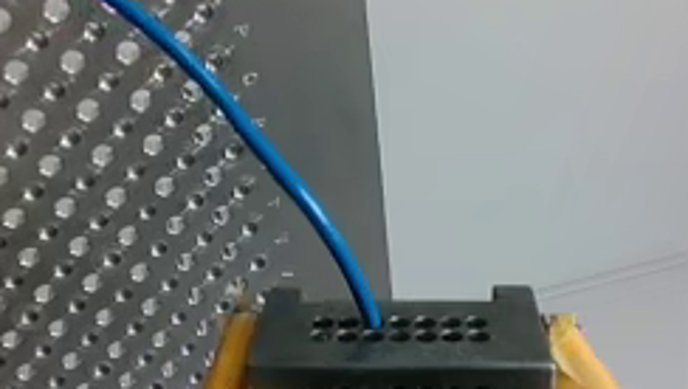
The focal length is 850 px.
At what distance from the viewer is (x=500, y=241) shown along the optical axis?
1.306 m

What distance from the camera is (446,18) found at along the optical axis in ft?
3.499

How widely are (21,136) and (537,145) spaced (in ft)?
3.211

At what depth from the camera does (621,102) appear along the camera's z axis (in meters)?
1.217

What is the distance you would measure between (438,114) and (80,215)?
83.5cm

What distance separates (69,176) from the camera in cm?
34.5

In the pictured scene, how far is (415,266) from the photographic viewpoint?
4.236 ft

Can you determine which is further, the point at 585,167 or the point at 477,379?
the point at 585,167

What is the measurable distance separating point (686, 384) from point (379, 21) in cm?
66.8

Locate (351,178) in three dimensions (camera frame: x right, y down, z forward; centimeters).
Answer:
(0.3, -0.7, 37.7)

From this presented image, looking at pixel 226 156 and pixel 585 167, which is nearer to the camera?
pixel 226 156

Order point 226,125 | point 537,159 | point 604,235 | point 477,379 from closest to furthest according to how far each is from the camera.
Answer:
1. point 477,379
2. point 226,125
3. point 537,159
4. point 604,235

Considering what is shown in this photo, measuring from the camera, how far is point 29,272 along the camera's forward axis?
1.195ft

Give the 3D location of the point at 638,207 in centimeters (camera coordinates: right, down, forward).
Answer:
(47.0, 2.0, 133.4)

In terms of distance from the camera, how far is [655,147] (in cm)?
127.8

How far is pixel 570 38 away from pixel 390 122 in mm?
268

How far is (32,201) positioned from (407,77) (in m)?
0.797

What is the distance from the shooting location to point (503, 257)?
132.3 centimetres

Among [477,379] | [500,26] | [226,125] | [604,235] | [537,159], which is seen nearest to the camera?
[477,379]

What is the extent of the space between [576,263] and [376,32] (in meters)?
0.558

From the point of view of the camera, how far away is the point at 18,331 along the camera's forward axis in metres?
0.380

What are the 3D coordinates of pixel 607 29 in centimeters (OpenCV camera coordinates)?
(35.7, -22.3, 114.3)

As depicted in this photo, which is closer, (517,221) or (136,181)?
(136,181)
